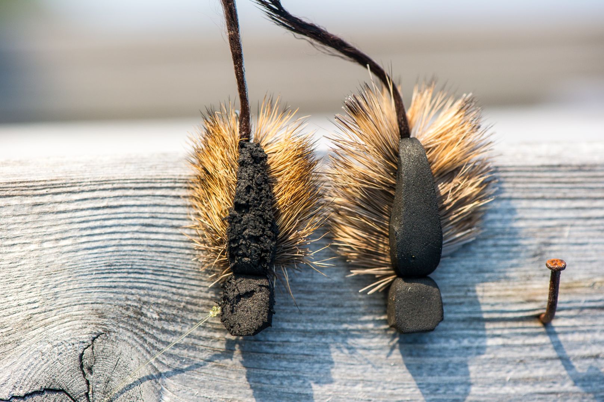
direct distance pixel (x=291, y=131)–the rusty nail at (x=553, y=289) ... 0.065 m
the rusty nail at (x=553, y=289) distance from lens ... 0.097 m
the black foam body at (x=414, y=214) distance to camera ... 0.094 m
distance camera to pixel (x=153, y=210) ... 0.100 m
pixel (x=291, y=131) camera distance ... 0.099 m
